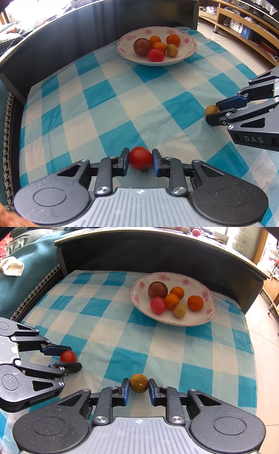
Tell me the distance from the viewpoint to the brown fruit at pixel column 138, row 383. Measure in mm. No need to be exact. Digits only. 138
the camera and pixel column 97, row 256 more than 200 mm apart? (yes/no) yes
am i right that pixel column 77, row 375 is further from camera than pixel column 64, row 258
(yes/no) no
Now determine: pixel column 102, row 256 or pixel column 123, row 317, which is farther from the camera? pixel column 102, row 256
